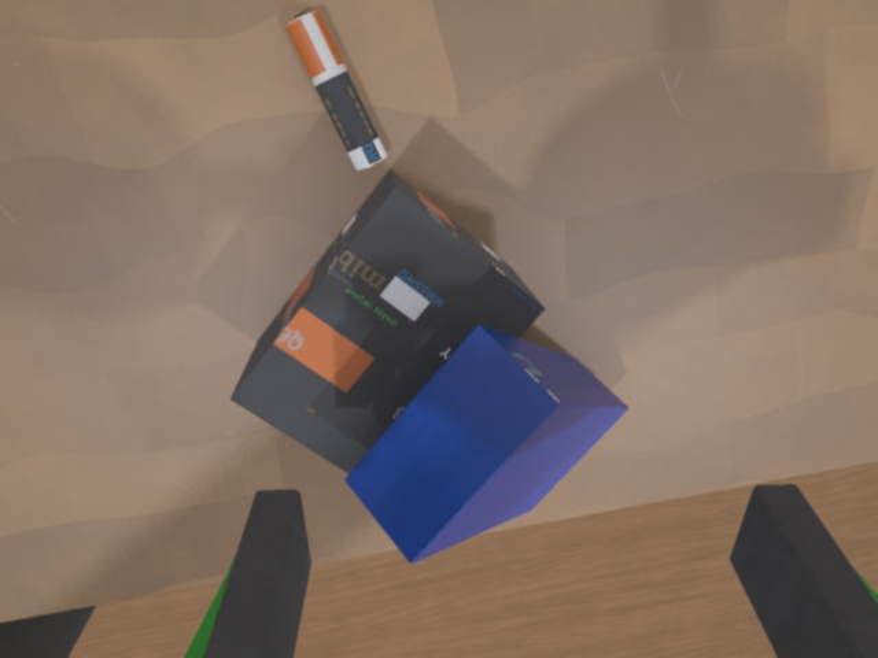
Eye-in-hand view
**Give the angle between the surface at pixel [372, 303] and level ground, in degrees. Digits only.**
0

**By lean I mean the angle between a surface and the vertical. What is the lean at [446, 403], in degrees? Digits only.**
49

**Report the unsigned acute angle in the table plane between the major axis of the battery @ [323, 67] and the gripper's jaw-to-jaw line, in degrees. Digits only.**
66

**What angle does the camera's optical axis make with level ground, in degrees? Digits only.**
70

